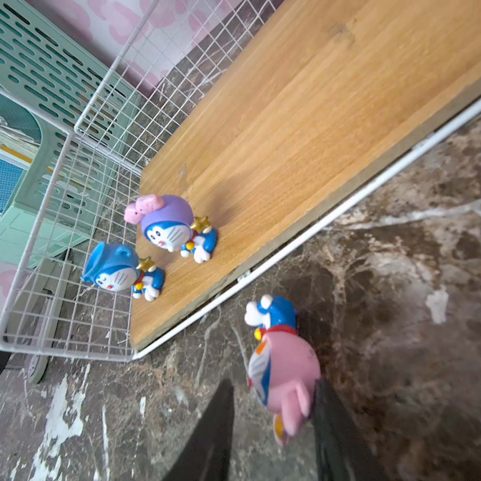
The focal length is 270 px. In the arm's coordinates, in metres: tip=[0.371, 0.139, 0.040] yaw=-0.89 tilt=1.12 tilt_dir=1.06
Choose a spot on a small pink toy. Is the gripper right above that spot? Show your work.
Small pink toy: pixel (283, 368)
Spot straight below the gripper: (273, 394)
Error right in the picture ≈ 0.005 m
Error up in the picture ≈ 0.008 m
Picture right, in the arm's axes = (cos(yaw), sin(yaw)) = (cos(-0.89), sin(-0.89)) = (0.629, -0.777)
Picture up, in the arm's axes = (-sin(yaw), cos(yaw)) = (0.777, 0.629)
Move = error right · picture right + error up · picture up = 0.005 · (0.629, -0.777) + 0.008 · (0.777, 0.629) = (0.009, 0.001) m
New position = tip + move = (0.371, 0.139) + (0.009, 0.001) = (0.380, 0.140) m
Distance to move = √(0.009² + 0.001²) = 0.009 m
Lined up (within 0.02 m)? 0.009 < 0.02, so yes
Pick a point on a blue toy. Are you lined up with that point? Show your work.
Blue toy: pixel (115, 269)
Spot straight below the gripper: (273, 394)
Error right in the picture ≈ -0.104 m
Error up in the picture ≈ 0.065 m
Picture right, in the arm's axes = (cos(yaw), sin(yaw)) = (cos(-0.89), sin(-0.89)) = (0.629, -0.777)
Picture up, in the arm's axes = (-sin(yaw), cos(yaw)) = (0.777, 0.629)
Move = error right · picture right + error up · picture up = -0.104 · (0.629, -0.777) + 0.065 · (0.777, 0.629) = (-0.015, 0.122) m
New position = tip + move = (0.371, 0.139) + (-0.015, 0.122) = (0.356, 0.261) m
Distance to move = √((-0.015)² + 0.122²) = 0.123 m
Lined up (within 0.02 m)? 0.123 ≥ 0.02, so no
